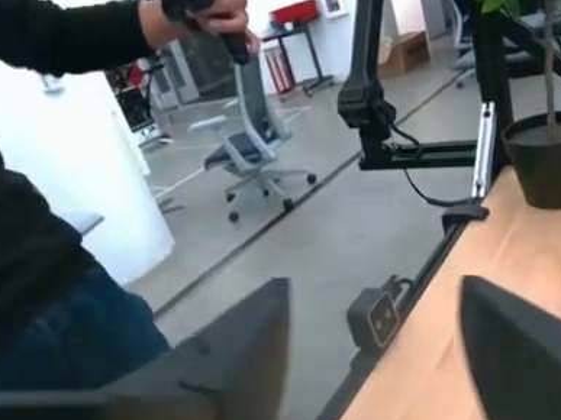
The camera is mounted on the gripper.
Q: When you look at this picture and think about how far things are from the camera, which would you say is nearer, the spot at pixel (209, 74) or the spot at pixel (329, 171)?
A: the spot at pixel (329, 171)
Q: Is the camera more than 0.3 m away from the spot at pixel (426, 352)?
A: yes
Q: Give the depth of the spot at pixel (251, 320) relative to the camera. Give it in m.
A: about 0.08 m
Q: Give me the depth of the spot at pixel (419, 78). Give it in m.
A: about 5.20 m
Q: Which is the more faraway one, the spot at pixel (267, 228) or the spot at pixel (483, 107)?
A: the spot at pixel (267, 228)
